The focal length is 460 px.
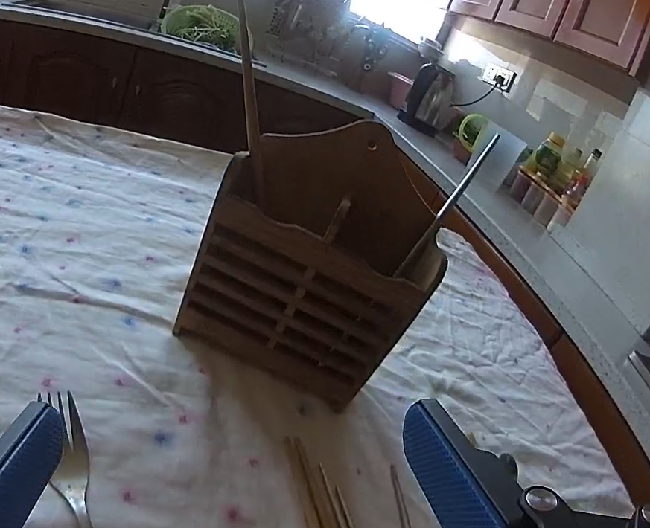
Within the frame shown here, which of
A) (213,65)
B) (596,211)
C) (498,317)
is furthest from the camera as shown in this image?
(213,65)

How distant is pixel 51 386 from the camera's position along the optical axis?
0.749ft

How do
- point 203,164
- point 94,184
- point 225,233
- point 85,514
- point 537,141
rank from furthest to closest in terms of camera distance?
1. point 537,141
2. point 203,164
3. point 94,184
4. point 225,233
5. point 85,514

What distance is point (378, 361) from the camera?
0.310 m

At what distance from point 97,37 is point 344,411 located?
3.780 feet

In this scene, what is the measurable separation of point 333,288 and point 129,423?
0.149 m

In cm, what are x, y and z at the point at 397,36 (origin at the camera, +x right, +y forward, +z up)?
(36.7, 188.8, 101.4)

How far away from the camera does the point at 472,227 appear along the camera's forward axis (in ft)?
2.953

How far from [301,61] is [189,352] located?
1509 mm

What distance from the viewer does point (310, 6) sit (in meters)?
1.451

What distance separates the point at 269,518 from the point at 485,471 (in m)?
0.191

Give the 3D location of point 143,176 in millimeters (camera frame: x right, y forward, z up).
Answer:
(-202, 483, 101)

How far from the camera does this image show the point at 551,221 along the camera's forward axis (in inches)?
43.34

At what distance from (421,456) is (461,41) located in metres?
2.199

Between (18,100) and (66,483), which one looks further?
(18,100)

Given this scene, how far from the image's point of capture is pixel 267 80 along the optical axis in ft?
4.008

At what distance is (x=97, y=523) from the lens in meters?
0.180

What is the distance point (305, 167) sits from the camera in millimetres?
319

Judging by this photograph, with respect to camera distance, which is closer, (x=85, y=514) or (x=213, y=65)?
(x=85, y=514)

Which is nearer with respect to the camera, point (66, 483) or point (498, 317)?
point (66, 483)

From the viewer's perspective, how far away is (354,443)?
31.3 centimetres

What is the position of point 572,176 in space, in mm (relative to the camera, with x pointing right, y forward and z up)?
(758, 1228, 259)

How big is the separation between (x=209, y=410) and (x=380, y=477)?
0.128 meters
